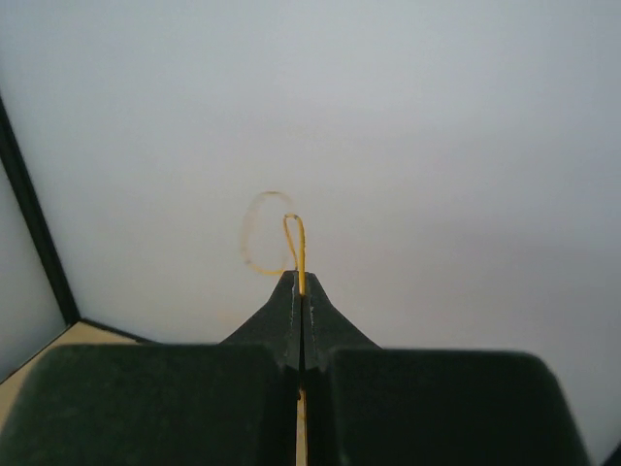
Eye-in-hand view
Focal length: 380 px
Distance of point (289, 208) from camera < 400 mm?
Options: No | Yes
No

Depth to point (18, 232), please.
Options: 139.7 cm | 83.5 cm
83.5 cm

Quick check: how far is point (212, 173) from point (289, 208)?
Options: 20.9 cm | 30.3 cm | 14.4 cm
14.4 cm

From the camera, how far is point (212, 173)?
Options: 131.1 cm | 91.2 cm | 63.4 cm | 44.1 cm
63.4 cm

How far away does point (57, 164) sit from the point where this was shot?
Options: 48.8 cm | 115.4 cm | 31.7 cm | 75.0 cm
75.0 cm

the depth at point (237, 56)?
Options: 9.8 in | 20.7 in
20.7 in

